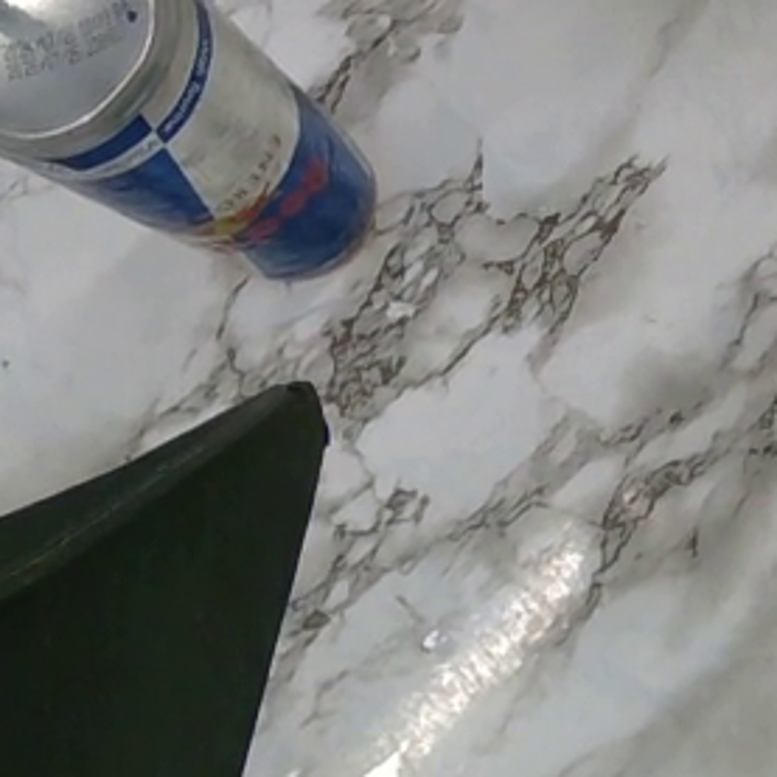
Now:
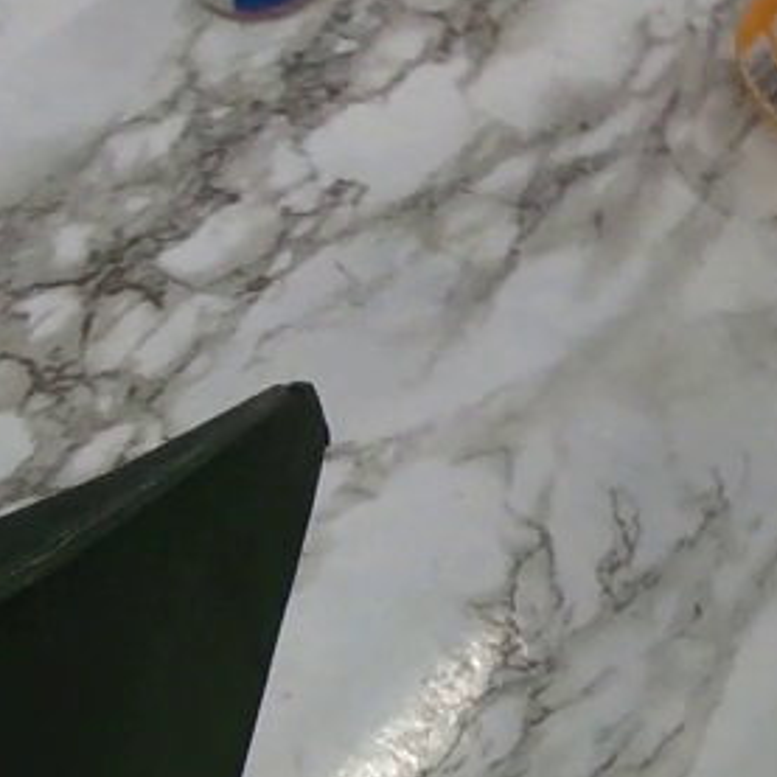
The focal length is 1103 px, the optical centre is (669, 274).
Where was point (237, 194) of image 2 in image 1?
hidden
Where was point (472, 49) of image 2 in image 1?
[545, 312]
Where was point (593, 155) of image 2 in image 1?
[687, 458]
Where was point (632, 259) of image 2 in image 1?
[733, 596]
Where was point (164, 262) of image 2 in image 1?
hidden
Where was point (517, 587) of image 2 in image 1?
out of view
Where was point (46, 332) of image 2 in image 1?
hidden
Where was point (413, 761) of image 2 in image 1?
out of view
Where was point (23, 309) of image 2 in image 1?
hidden
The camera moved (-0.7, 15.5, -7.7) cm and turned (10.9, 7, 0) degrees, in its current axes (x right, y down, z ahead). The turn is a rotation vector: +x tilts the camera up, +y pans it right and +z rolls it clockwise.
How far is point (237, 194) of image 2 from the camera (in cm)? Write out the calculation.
Match in image 1: hidden, so can't triangulate
Depth by eye ≈ 36.7 cm
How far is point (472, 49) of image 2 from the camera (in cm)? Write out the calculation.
Match in image 1: (545, 312)
Lens distortion: small
With the camera's turn undone = (545, 312) rotated by (-10.9, -7, 0) degrees = (401, 530)
Parallax in y = 530 − 49 = 481 px
Pixels from centre = 530 − 274 = 256 px
Depth = (focal length × move down − pixels from centre × move ahead) / parallax = (1103 × 15.5 − 256 × (-7.7)) / 481 = (17096.5 − (-1971.2)) / 481 = 19067.7 / 481 = 39.6 cm
